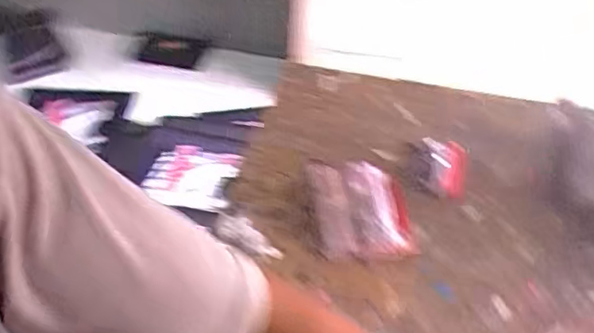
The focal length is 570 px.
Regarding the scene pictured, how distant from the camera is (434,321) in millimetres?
612

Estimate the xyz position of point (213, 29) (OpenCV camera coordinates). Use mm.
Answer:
(-332, -543, 2262)

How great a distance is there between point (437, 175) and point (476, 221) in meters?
0.077

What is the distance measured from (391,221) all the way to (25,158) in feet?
1.564

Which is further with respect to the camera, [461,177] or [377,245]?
[461,177]

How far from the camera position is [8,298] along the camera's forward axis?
0.272 meters

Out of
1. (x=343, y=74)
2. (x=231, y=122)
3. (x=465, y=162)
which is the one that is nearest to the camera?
(x=465, y=162)

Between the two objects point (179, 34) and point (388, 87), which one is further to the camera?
point (179, 34)

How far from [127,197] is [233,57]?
1.908m

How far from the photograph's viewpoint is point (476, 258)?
25.88 inches

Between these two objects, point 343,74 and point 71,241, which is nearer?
point 71,241

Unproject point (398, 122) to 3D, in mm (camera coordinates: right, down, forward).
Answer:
(149, -65, 843)

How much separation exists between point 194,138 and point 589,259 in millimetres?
1316

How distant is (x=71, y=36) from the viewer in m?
2.249

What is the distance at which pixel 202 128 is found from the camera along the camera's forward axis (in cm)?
178.8

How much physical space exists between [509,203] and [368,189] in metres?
0.181

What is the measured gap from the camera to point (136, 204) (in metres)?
0.303

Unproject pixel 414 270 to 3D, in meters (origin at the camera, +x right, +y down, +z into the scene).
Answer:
(0.131, 0.116, 0.634)

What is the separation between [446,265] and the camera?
0.654 meters

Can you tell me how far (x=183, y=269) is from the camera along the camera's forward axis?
31.2 centimetres

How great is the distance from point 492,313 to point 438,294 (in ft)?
0.191

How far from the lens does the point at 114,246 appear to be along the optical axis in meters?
0.290

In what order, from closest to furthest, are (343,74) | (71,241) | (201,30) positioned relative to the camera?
(71,241) → (343,74) → (201,30)
